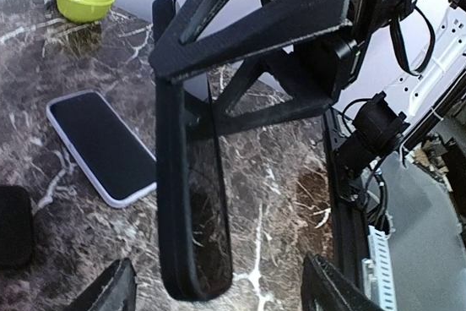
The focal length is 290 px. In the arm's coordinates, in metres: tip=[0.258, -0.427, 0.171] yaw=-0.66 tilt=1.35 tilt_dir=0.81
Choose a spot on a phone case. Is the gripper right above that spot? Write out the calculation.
Phone case: pixel (115, 203)
Where the gripper would land: below the image
Gap right in the image ≈ -0.037 m
Gap up in the image ≈ 0.113 m
Image right, in the arm's axes = (cos(yaw), sin(yaw)) = (cos(-0.66), sin(-0.66)) = (0.790, -0.613)
Image up, in the arm's axes = (-sin(yaw), cos(yaw)) = (0.613, 0.790)
Move = gap right × image right + gap up × image up = -0.037 × (0.790, -0.613) + 0.113 × (0.613, 0.790) = (0.040, 0.112) m
New position = tip + move = (0.258, -0.427) + (0.040, 0.112) = (0.298, -0.315) m
Length of the move = √(0.040² + 0.112²) = 0.119 m
Lined up (within 0.02 m)? 0.119 ≥ 0.02, so no
